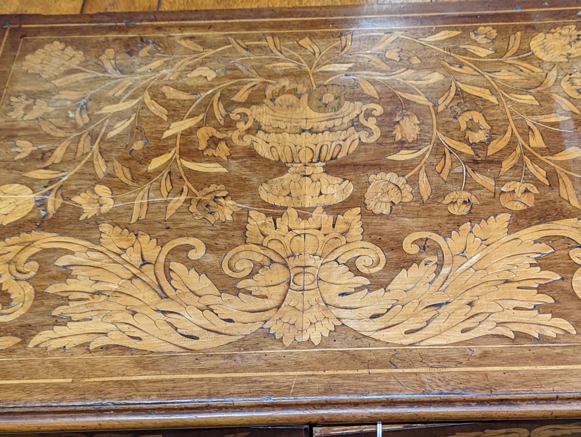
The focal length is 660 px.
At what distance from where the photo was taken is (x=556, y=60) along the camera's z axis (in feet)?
2.86

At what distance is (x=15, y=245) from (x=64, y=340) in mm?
140

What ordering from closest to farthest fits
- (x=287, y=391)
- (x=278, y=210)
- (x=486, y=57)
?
1. (x=287, y=391)
2. (x=278, y=210)
3. (x=486, y=57)

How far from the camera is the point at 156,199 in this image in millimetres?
768

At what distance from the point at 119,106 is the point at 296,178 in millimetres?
260

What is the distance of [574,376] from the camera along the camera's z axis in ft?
1.94

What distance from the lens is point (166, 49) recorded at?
94 centimetres

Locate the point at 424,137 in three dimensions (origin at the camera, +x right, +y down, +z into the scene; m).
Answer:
(0.16, -0.10, 0.80)

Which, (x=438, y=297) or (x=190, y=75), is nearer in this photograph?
(x=438, y=297)

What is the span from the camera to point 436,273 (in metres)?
0.67

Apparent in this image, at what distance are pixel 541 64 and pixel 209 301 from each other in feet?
1.77

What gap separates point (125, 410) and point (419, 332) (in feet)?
0.95

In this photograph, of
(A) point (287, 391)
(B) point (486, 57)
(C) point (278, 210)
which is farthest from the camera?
(B) point (486, 57)

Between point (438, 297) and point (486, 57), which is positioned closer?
point (438, 297)

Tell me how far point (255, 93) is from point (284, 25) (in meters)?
0.14

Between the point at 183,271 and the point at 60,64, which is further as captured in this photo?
the point at 60,64

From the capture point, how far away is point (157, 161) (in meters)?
0.80

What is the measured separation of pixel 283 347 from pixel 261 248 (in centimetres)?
12

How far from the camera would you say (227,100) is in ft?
2.84

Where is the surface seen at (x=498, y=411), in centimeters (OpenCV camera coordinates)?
(19, 18, 59)

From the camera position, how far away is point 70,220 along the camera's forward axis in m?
0.75

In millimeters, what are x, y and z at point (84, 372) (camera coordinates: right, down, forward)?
(-196, 148, 636)

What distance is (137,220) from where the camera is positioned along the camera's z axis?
29.5 inches
